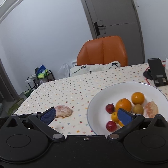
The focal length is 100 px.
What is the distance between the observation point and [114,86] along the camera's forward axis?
29.2 centimetres

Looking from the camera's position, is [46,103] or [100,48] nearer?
[46,103]

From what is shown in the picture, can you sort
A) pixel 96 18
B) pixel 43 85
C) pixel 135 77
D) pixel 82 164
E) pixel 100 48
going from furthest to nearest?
pixel 96 18, pixel 100 48, pixel 43 85, pixel 135 77, pixel 82 164

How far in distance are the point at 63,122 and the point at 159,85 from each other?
0.349m

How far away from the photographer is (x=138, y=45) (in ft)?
4.704

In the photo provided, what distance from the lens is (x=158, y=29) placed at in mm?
769

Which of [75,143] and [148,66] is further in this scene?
[148,66]

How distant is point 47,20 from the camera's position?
57.12 inches

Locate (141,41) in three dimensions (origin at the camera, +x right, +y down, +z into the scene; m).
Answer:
(1.014, -0.757, 1.373)

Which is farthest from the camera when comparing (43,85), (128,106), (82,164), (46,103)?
(43,85)

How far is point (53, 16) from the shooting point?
140.5 cm

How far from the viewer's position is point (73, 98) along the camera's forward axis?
0.369m

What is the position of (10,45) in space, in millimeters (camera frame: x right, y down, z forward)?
(-1882, -984, 1802)

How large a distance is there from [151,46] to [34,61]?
7.495 feet

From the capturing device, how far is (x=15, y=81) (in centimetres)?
231.5

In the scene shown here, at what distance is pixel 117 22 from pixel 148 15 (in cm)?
58.0

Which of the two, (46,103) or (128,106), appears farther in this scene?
(46,103)

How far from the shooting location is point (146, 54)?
4.485 feet

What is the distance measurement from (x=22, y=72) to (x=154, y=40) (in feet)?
9.337

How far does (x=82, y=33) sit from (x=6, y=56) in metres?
2.179

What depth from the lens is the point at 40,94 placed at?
49.9cm

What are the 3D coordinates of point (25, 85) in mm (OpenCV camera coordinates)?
(-1654, 47, 2362)

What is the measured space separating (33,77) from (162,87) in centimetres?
213.8
